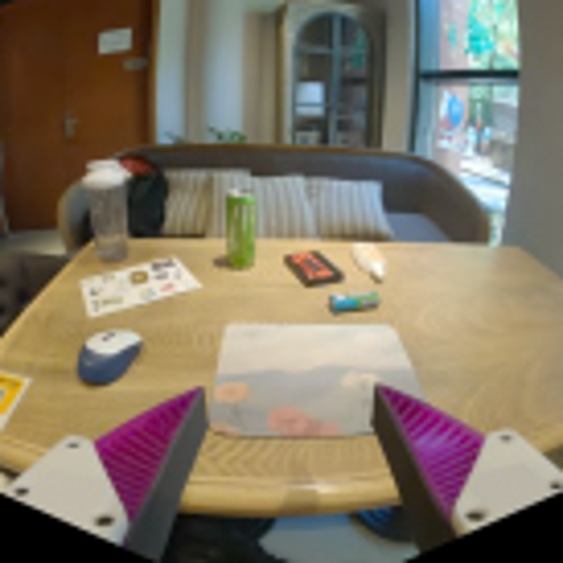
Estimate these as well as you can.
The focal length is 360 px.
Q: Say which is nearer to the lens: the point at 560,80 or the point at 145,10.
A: The point at 560,80.
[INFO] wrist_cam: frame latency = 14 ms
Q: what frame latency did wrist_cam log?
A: wrist_cam logged a frame latency of 14 ms.
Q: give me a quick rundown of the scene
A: A two-fingered gripper with purple ribbed pads is facing a light wooden table. On the table are a green can, a clear bottle with a white lid, a computer mouse, a sticker sheet, a pale floral mat and a few small items. Behind it there's a sofa with striped cushions, a glass-fronted cabinet, a wooden door and a window.
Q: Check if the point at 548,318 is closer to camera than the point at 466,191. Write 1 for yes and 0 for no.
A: 1
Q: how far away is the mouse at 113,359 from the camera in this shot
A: 425 mm.
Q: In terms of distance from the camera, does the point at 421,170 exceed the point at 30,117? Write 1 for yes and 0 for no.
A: 0
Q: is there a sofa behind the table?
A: Yes, there's a sofa with striped cushions behind the table.
